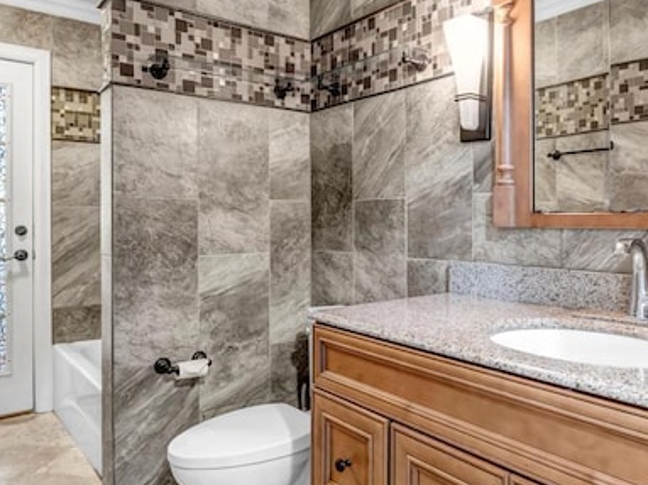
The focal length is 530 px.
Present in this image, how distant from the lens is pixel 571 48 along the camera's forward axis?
1.45 meters

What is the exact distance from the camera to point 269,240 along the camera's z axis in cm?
240

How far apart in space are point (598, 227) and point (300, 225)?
1.39 meters

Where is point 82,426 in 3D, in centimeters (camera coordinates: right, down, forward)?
(-120, 92, 285)

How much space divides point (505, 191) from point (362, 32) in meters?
1.00

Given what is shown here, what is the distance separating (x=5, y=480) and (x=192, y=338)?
3.87 ft

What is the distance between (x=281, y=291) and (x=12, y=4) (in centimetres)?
245

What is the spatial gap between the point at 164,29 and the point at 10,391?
8.02 feet

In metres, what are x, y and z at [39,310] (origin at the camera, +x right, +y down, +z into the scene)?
(-1.68, 0.40, 3.39)

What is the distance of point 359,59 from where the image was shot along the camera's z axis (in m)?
2.18

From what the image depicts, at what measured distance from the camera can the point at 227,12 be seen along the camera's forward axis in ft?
7.35

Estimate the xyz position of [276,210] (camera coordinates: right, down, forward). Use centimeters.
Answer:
(-20, -15, 242)

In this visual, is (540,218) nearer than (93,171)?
Yes

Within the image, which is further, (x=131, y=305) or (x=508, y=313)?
(x=131, y=305)

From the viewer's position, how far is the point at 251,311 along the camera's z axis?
2.36 m

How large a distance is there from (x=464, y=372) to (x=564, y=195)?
716mm

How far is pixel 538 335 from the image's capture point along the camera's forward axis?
1.33 metres

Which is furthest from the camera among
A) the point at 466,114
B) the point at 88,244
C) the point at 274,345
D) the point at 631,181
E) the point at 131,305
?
the point at 88,244

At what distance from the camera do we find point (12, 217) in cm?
332

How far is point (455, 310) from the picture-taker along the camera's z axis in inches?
58.0

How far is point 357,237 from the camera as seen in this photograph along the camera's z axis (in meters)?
2.22

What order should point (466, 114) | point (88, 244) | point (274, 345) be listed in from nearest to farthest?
1. point (466, 114)
2. point (274, 345)
3. point (88, 244)

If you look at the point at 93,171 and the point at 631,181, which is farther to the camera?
the point at 93,171
